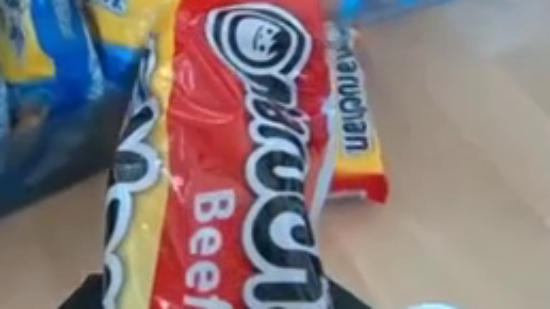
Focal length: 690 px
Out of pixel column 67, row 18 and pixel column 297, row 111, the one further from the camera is pixel column 67, row 18.
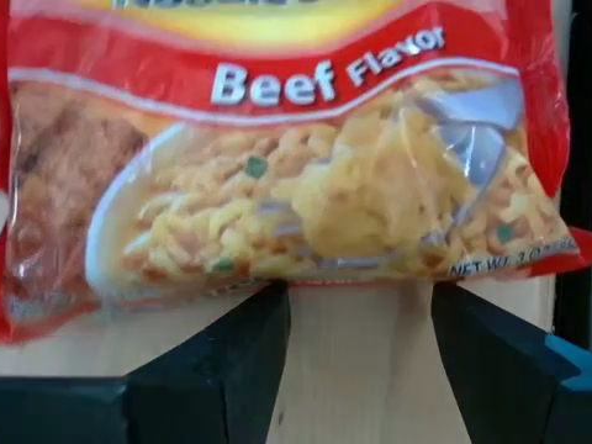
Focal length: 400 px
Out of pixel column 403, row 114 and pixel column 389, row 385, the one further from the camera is pixel column 389, row 385.
